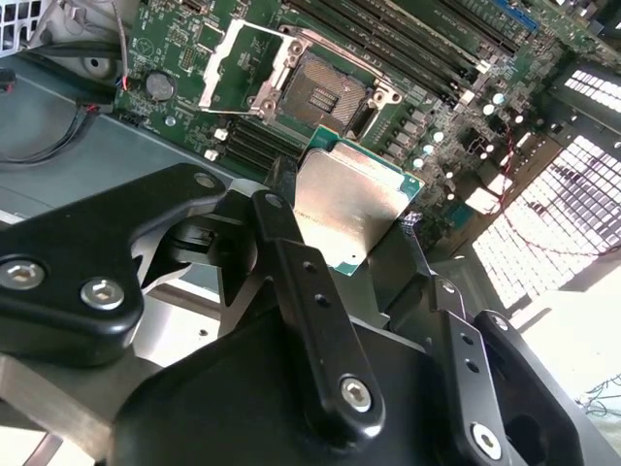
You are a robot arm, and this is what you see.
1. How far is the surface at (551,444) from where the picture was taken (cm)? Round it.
9
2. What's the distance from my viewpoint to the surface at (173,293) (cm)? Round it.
21
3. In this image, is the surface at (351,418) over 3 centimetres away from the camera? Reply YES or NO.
YES
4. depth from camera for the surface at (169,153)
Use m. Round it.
0.31
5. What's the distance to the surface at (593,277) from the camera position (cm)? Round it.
21
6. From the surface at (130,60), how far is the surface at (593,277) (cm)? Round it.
33
